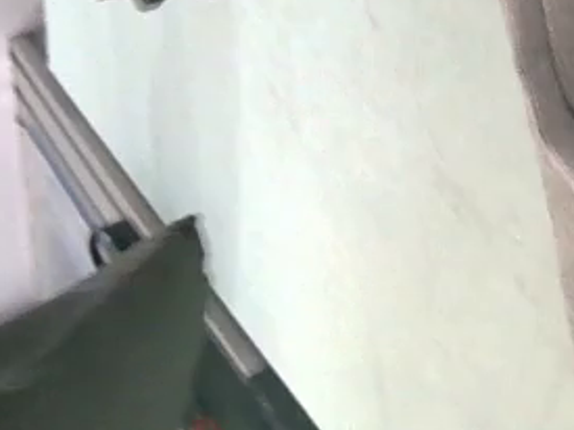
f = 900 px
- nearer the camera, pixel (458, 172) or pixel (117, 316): pixel (117, 316)
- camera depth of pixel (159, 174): 50.0 cm
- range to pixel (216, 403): 49.7 cm
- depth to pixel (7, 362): 9.3 cm
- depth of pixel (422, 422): 33.1 cm
